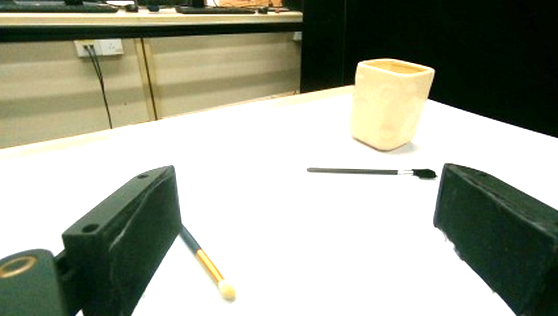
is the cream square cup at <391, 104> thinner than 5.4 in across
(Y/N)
Y
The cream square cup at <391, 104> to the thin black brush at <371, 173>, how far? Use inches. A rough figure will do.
4
